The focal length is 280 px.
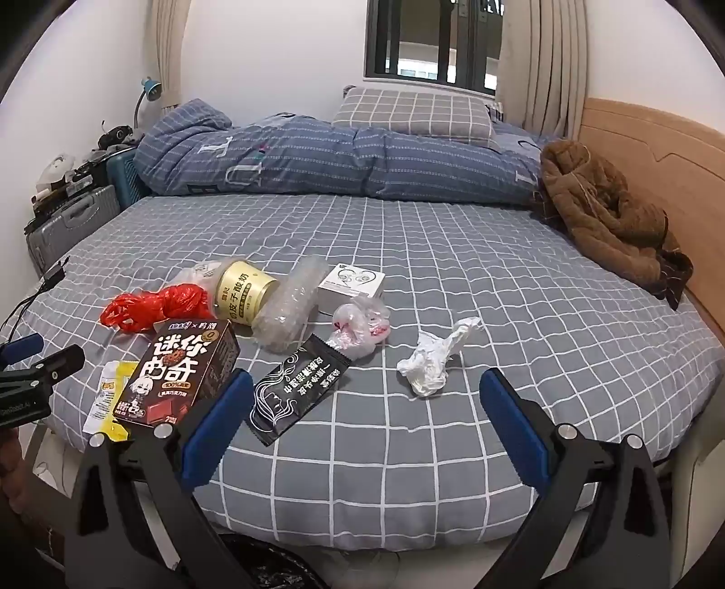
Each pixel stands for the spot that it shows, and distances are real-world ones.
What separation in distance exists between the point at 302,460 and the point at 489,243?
58.7 centimetres

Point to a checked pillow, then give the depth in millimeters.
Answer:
(412,111), 881 millimeters

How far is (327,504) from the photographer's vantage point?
0.181 metres

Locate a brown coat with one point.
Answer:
(602,204)

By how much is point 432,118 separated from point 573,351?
89.5 centimetres

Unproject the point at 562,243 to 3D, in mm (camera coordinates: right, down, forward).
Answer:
(562, -151, 662)

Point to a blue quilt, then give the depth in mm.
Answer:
(316, 158), 767 mm

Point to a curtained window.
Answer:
[431,41]

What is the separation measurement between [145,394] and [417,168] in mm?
840

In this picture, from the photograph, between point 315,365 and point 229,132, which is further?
point 229,132

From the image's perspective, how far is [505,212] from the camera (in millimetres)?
853

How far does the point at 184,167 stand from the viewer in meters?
0.814

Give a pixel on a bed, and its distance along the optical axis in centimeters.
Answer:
(408,253), 52.9 centimeters

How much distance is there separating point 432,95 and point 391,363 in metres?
1.127

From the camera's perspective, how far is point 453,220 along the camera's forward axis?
722 millimetres

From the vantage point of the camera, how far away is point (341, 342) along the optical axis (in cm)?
28.6

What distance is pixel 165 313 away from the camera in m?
0.290

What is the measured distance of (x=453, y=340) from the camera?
0.264 metres

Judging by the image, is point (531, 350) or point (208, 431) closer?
point (208, 431)

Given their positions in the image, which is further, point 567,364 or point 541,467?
point 567,364

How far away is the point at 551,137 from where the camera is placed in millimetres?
983

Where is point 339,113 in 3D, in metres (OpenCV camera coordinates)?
(-0.115, -0.707, 0.917)

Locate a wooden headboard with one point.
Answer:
(635, 150)
